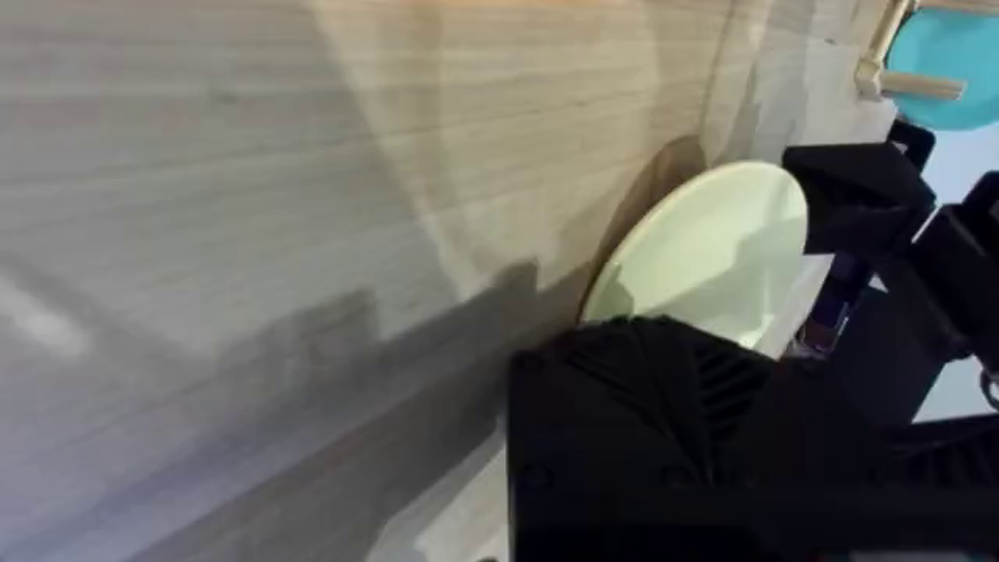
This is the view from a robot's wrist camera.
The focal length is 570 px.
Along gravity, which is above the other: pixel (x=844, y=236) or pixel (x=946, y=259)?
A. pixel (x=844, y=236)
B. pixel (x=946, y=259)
B
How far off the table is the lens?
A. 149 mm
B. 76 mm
B
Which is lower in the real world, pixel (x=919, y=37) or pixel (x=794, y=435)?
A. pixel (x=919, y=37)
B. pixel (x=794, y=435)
A
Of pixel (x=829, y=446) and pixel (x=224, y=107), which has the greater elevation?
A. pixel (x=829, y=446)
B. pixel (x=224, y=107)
A
